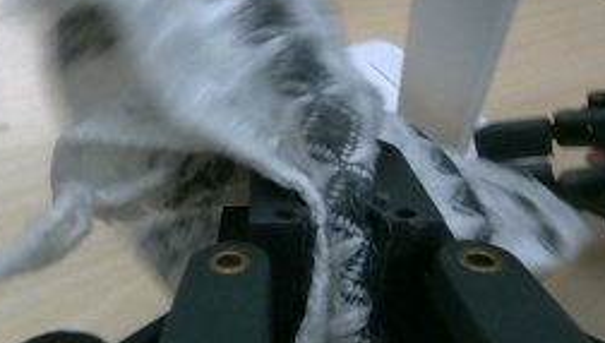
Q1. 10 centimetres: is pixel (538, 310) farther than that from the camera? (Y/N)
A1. N

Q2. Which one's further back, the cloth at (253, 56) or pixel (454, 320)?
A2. the cloth at (253, 56)

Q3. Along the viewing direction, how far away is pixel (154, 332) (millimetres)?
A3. 71 millimetres

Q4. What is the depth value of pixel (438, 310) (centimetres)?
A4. 7.4 centimetres

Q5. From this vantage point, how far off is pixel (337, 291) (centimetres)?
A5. 8.2 centimetres

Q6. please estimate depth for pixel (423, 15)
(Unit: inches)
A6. 7.4 inches

